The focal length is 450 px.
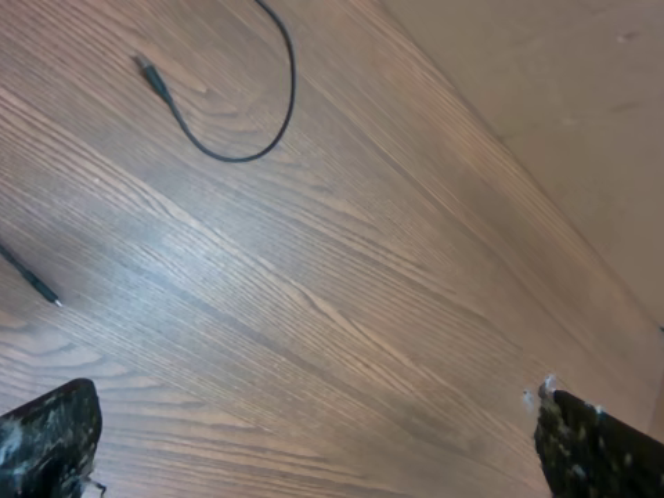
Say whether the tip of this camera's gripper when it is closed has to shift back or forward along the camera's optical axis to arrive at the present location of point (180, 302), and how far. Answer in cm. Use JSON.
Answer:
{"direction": "forward", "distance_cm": 36.1}

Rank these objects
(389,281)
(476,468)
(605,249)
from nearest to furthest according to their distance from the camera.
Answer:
1. (389,281)
2. (476,468)
3. (605,249)

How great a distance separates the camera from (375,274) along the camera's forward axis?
0.59 meters

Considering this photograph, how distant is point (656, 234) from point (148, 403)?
811mm

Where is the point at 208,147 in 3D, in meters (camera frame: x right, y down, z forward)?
(-0.130, -0.107, 0.471)

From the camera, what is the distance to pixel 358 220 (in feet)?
1.89

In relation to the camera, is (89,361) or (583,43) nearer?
(89,361)

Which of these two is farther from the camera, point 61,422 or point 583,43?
point 583,43

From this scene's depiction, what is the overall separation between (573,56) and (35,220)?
0.61 metres

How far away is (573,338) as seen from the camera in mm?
838

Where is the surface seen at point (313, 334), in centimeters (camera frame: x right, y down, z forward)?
(-2.3, 10.2, 54.0)

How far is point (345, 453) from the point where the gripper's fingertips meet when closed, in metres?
0.52

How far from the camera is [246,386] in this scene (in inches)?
19.52

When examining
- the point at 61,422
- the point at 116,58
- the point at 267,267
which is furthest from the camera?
the point at 267,267

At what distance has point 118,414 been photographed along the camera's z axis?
42.6cm

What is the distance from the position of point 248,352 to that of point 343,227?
189mm

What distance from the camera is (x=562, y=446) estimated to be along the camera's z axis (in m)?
0.09

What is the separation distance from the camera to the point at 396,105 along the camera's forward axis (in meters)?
0.61

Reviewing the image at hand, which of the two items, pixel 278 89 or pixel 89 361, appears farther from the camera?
pixel 278 89

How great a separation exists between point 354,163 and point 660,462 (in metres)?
0.53

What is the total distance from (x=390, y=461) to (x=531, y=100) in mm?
533

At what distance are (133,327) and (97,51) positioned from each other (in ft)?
0.86

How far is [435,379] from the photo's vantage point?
2.128ft

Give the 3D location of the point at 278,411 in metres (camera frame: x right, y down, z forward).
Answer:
(-0.061, 0.187, 0.516)

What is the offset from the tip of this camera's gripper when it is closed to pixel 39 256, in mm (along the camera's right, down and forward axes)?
(-256, -27, 296)

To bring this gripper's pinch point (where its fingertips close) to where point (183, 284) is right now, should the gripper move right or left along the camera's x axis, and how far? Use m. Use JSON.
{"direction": "left", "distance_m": 0.150}

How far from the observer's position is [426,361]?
64.0 cm
